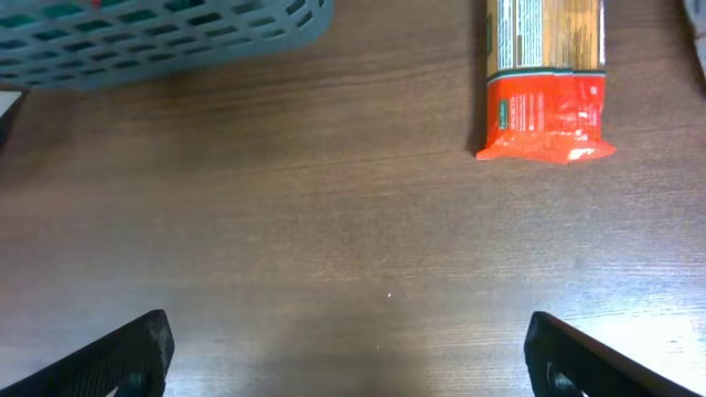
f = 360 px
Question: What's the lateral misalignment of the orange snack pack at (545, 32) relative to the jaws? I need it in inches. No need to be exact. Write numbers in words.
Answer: right six inches

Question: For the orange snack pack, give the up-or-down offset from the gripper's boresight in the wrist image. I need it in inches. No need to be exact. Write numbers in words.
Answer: up three inches

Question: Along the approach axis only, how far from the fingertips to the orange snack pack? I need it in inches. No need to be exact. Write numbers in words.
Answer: nine inches

